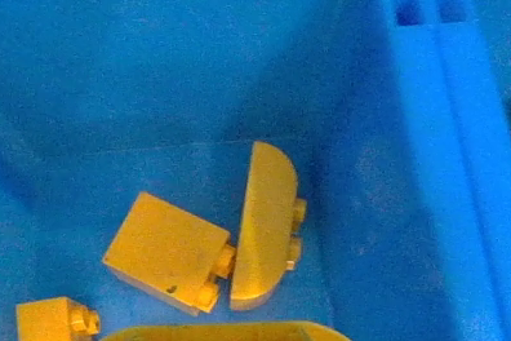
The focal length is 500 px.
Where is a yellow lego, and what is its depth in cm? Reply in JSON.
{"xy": [172, 255], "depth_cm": 18.8}
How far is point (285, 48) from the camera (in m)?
0.17
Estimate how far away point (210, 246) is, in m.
0.19
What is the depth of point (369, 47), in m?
0.13
